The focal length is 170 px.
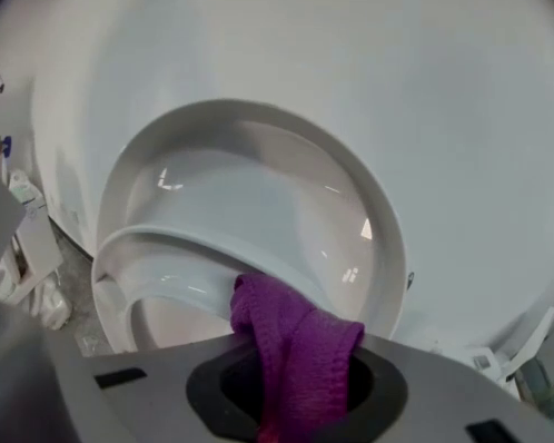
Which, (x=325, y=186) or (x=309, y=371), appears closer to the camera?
(x=309, y=371)

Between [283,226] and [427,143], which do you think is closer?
[283,226]

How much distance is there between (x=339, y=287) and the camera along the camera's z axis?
0.588ft

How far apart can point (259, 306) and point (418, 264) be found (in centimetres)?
41.3

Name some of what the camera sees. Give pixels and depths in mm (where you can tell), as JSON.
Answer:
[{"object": "lifted toilet seat", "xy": [150, 249]}, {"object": "purple cloth", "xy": [297, 363], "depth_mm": 64}]

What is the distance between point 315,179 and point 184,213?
14.8cm

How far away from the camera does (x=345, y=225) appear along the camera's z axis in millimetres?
173

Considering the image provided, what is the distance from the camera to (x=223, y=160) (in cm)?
17.3

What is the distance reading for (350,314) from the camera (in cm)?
17.5

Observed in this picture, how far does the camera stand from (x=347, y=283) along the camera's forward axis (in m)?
0.177

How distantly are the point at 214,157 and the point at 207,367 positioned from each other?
178 mm

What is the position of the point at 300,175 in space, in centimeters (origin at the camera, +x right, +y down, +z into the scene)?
(2.4, -4.8, 17.1)

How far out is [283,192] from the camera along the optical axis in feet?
0.570

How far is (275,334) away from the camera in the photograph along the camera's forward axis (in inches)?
2.78

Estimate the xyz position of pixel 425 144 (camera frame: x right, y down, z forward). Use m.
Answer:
(0.323, -0.186, 0.280)

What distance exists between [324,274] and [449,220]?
392 millimetres

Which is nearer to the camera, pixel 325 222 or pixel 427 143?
pixel 325 222

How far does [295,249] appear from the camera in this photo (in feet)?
0.590
